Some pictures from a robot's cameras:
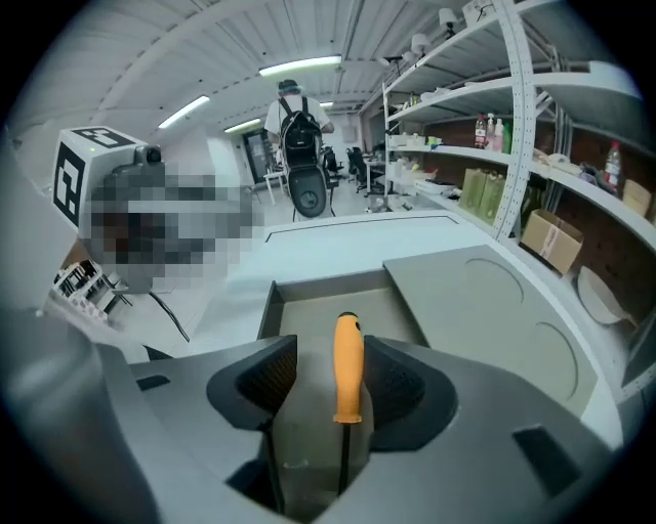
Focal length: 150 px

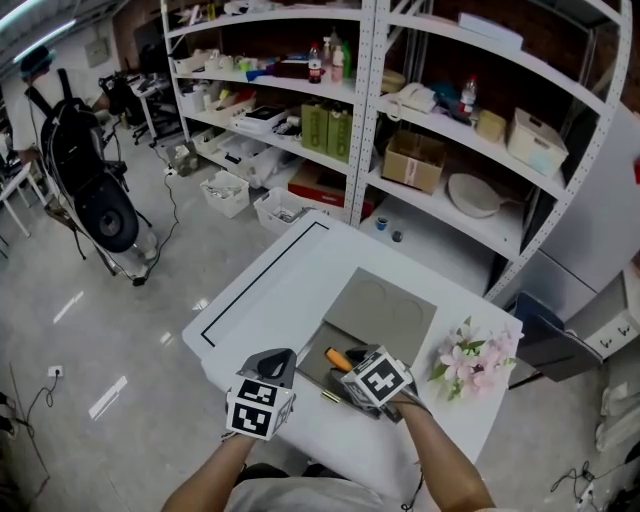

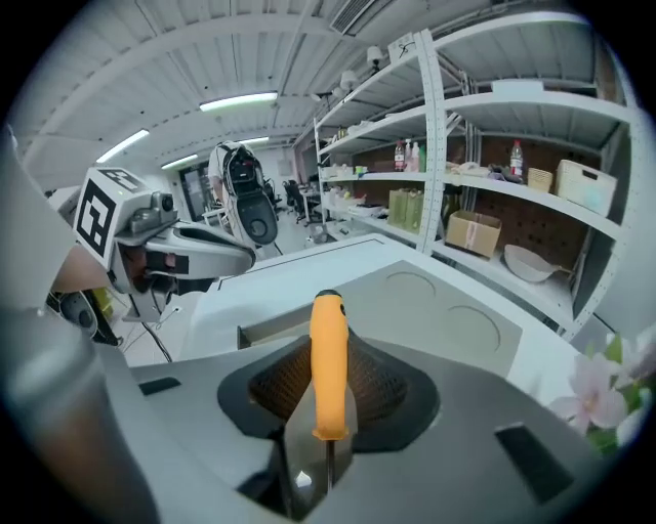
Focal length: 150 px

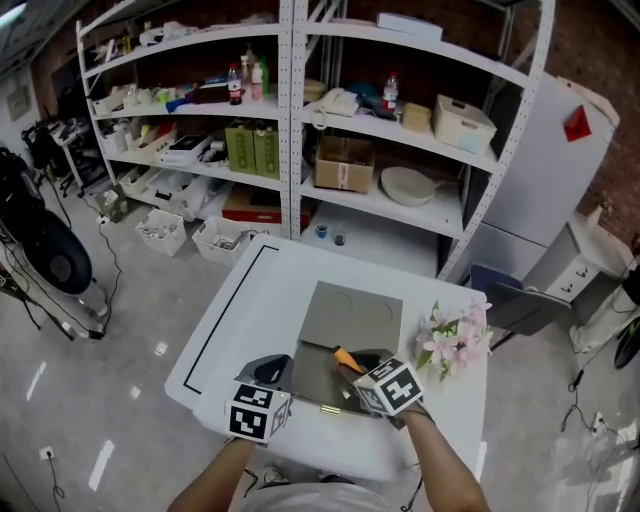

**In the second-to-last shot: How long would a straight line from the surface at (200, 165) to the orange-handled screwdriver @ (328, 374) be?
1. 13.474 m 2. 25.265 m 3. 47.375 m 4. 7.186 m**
4. 7.186 m

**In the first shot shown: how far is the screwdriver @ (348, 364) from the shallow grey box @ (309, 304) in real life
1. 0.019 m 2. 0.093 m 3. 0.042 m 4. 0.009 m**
2. 0.093 m

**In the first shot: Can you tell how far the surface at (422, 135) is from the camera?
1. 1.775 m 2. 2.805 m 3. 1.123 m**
1. 1.775 m

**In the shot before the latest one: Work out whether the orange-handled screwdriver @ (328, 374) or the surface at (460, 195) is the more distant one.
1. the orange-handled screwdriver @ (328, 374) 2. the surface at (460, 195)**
2. the surface at (460, 195)

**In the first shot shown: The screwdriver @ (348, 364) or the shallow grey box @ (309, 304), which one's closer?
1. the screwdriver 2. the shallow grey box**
1. the screwdriver

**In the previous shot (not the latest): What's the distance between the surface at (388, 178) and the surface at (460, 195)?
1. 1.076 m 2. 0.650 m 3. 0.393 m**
2. 0.650 m

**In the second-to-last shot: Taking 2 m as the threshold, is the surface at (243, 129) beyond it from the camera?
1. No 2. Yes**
2. Yes

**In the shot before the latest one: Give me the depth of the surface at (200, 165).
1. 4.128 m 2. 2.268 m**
1. 4.128 m

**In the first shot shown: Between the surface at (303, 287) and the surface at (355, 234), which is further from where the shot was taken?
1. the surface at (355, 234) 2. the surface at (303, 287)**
1. the surface at (355, 234)

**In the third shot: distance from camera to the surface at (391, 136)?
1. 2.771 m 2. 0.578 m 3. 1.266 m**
3. 1.266 m

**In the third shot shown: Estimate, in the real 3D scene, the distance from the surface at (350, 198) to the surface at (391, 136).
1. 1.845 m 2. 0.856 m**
2. 0.856 m

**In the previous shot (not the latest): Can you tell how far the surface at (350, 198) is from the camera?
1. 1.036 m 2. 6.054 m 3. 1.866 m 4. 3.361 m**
3. 1.866 m

